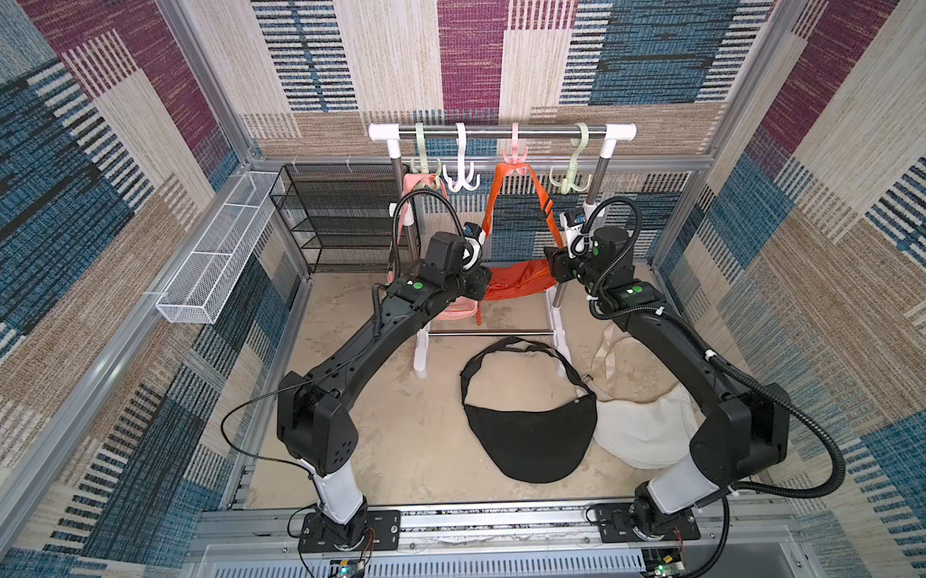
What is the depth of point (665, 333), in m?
0.53
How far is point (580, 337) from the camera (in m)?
1.03
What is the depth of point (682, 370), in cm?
51.5
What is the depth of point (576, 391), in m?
0.92
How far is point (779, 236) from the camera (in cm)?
76.4
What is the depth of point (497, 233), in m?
1.18
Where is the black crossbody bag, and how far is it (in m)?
(537, 445), 0.829 m
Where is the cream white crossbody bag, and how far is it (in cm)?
(646, 417), 86.2 cm
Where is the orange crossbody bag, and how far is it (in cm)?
(504, 279), 99.5 cm
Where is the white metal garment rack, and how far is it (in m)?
(422, 334), 1.009 m
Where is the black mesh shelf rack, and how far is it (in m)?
(349, 208), 1.093 m
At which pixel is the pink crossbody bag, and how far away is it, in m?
(460, 308), 0.934 m
